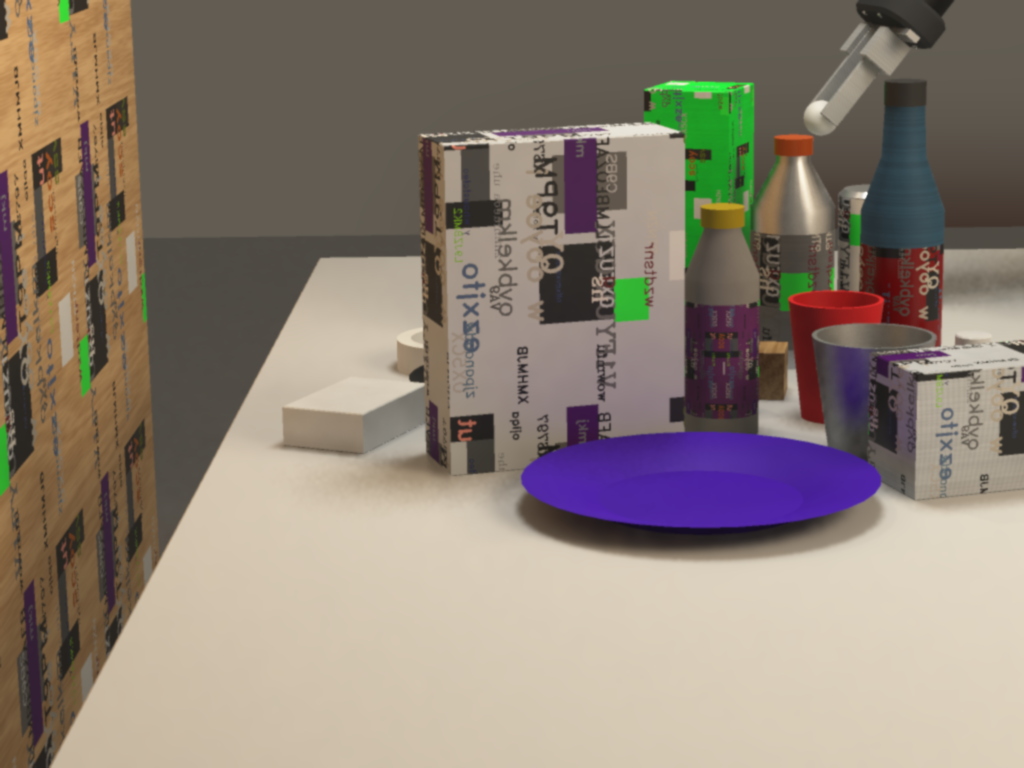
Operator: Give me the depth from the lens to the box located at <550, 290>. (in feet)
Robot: around 4.9 ft
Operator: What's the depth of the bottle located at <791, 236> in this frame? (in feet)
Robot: around 5.8 ft
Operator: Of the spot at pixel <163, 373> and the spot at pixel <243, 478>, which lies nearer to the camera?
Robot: the spot at pixel <243, 478>
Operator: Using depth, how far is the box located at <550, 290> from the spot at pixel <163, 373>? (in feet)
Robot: around 10.4 ft
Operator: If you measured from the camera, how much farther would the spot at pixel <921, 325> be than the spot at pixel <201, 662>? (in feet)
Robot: around 1.6 ft
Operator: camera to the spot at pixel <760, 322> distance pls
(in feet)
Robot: around 5.9 ft
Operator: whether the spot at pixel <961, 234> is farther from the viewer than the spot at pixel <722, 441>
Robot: yes
